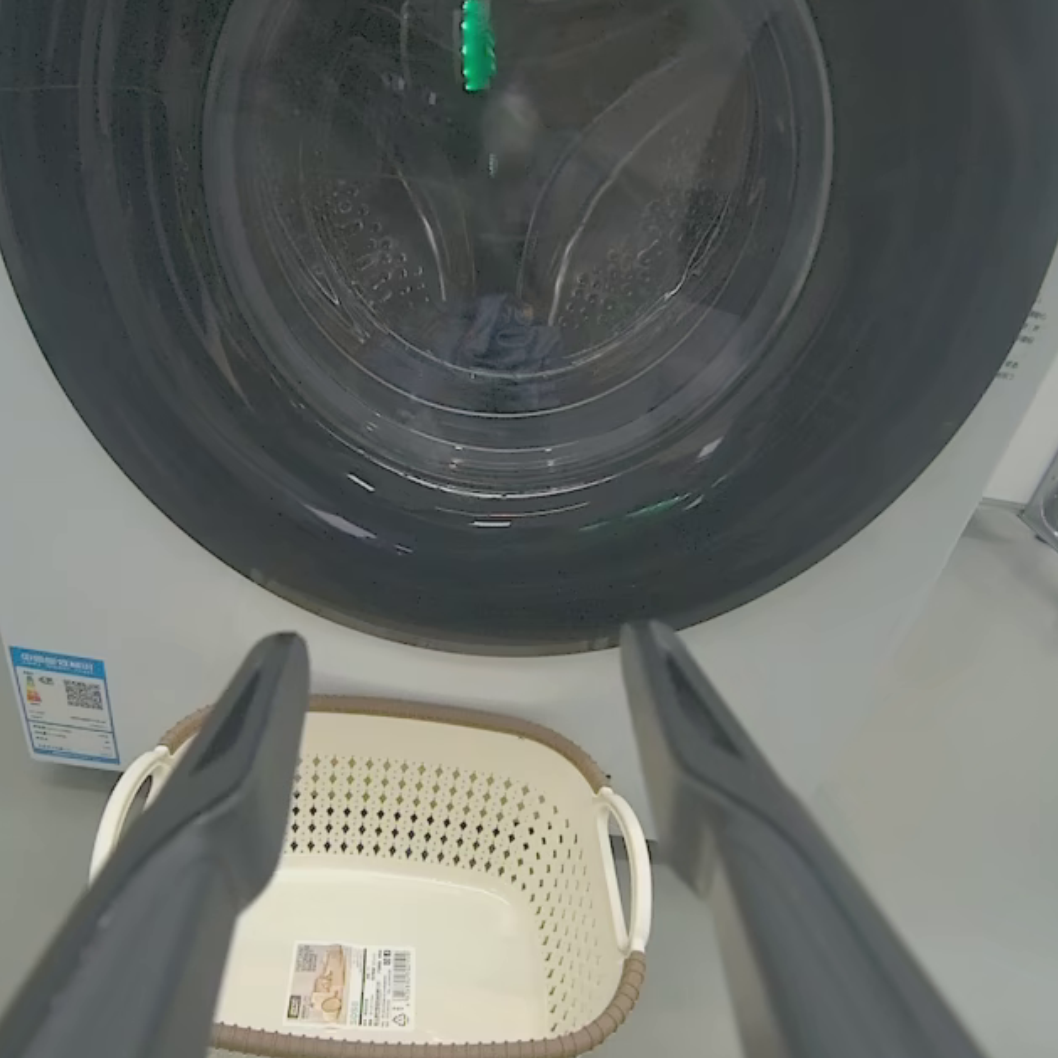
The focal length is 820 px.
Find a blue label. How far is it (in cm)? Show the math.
Location: (63, 702)
Opposite edges: (22, 714), (107, 698)
Size in the image = sqrt((107 - 22)^2 + (714 - 698)^2) = 86 px
Actual size: about 6.2 cm
Distance = focal length * actual size / size in the image = 820 * 6.2 / 86 = 59.1 cm
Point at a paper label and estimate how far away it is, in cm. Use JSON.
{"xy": [350, 984], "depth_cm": 53.3}
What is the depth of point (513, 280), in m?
0.457
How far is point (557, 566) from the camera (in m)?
0.478
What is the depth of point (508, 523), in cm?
47.5
